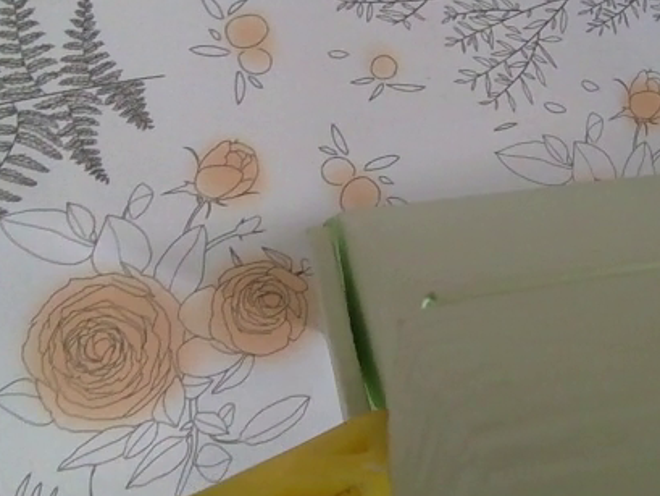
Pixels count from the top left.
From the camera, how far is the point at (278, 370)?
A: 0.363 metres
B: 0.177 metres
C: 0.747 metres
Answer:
B
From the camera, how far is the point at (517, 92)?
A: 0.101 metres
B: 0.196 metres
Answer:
B
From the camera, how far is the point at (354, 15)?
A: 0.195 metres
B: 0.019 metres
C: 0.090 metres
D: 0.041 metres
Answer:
A
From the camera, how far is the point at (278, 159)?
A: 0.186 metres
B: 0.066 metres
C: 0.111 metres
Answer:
A
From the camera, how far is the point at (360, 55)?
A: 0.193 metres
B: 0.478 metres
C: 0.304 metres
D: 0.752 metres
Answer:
A
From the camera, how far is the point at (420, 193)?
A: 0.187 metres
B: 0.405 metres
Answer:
A
